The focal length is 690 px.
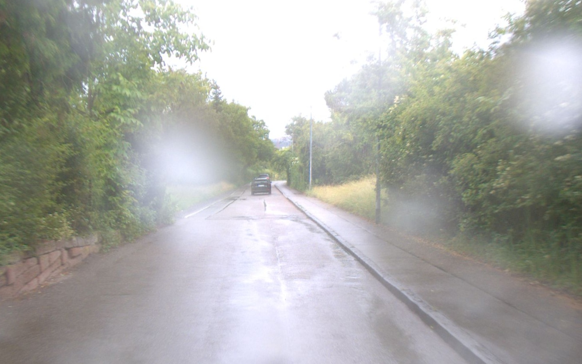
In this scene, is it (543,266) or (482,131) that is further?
(482,131)

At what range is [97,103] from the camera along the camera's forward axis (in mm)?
17901

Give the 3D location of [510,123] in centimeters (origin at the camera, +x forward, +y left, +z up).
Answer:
(1013, -319, 81)

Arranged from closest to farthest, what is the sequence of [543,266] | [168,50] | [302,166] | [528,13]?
[528,13] < [543,266] < [168,50] < [302,166]

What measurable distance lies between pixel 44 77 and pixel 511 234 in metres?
7.31

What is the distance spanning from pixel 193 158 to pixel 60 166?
200ft

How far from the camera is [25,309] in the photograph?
810 centimetres

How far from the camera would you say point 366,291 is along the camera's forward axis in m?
9.91

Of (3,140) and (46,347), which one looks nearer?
(46,347)

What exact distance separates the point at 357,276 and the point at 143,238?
7175 millimetres

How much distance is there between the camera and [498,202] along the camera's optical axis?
1125 cm

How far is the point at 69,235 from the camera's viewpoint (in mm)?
11347

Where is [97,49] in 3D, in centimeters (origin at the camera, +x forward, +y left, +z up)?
(1030, 289, 188)

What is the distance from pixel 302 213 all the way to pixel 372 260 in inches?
696

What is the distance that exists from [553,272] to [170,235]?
11.1m

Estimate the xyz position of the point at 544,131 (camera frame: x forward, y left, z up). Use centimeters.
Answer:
(881, -320, 61)

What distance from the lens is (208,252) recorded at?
1423 cm

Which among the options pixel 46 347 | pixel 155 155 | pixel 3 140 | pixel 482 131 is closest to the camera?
pixel 46 347

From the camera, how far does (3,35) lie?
27.6 feet

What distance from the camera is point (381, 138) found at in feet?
60.3

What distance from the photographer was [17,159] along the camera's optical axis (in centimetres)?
825

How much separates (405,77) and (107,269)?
7918mm

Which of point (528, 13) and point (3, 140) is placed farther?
point (3, 140)
